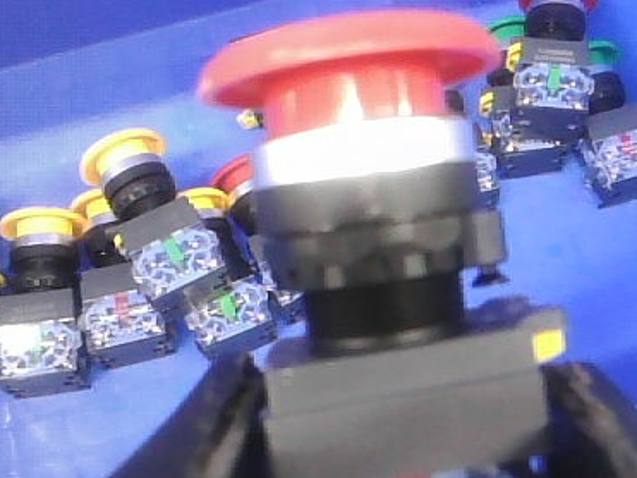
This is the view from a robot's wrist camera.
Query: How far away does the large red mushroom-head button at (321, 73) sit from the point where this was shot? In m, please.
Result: 0.106 metres from the camera.
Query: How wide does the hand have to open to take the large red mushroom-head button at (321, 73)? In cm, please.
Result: Roughly 1.3 centimetres.
